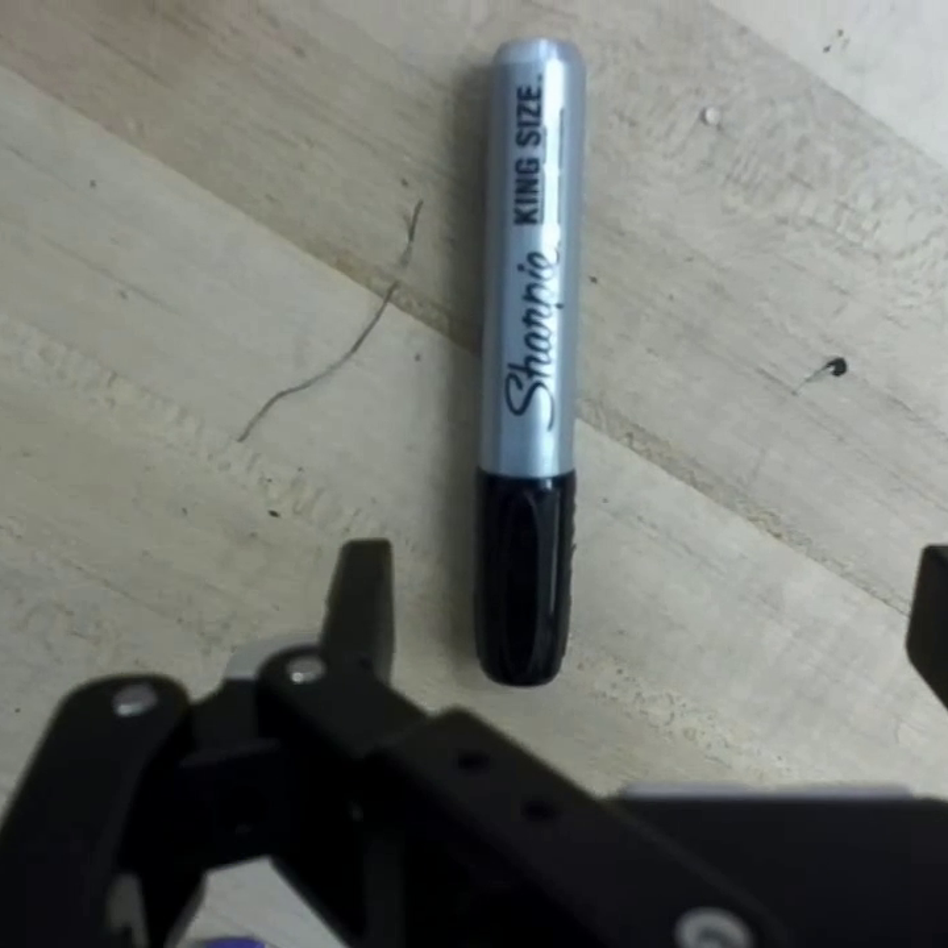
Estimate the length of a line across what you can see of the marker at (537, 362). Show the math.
Actual span: about 1.9 cm
Opposite edges: (482, 361), (572, 364)
Span in the image = sqrt((572 - 482)^2 + (364 - 361)^2) = 90 px
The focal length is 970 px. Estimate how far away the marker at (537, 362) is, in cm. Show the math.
Distance from the camera = focal length * actual span / span in the image = 970 * 1.9 / 90 = 20.5 cm
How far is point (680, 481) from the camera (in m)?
0.232
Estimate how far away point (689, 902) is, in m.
0.072
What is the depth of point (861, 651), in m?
0.243
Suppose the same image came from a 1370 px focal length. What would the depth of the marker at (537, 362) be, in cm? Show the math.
Distance from the camera = focal length * actual span / span in the image = 1370 * 1.9 / 90 = 28.9 cm
